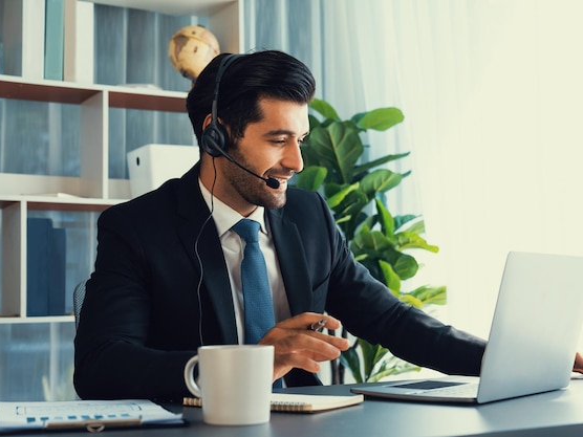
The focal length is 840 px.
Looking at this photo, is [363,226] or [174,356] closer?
[174,356]

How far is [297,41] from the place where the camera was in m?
3.71

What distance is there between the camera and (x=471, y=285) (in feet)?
9.26

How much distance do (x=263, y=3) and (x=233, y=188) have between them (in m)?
2.16

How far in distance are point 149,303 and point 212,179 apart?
1.07ft

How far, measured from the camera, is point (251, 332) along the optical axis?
5.11 ft

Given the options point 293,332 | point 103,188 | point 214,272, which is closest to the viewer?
point 293,332

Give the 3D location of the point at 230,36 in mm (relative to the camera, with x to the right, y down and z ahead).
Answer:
(-215, -641, 2957)

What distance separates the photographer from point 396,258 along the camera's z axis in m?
2.94

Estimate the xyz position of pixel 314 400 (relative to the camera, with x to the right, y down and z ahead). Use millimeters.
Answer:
(29, 232, 1072)

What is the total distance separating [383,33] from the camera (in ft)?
11.1

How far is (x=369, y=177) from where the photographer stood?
3082mm

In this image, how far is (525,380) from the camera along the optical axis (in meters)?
1.18

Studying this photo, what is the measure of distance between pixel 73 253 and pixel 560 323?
2.26 m

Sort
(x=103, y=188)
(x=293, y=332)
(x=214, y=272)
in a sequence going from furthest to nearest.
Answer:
(x=103, y=188), (x=214, y=272), (x=293, y=332)

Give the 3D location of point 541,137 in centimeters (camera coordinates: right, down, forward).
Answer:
(75, -24, 253)

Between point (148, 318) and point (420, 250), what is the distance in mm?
1846

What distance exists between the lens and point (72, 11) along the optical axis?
2.71 meters

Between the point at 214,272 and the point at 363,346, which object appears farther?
the point at 363,346

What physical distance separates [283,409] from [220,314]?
494mm

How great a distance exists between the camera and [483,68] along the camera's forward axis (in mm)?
2790

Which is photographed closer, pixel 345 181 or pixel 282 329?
pixel 282 329

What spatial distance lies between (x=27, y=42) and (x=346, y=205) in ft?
4.05
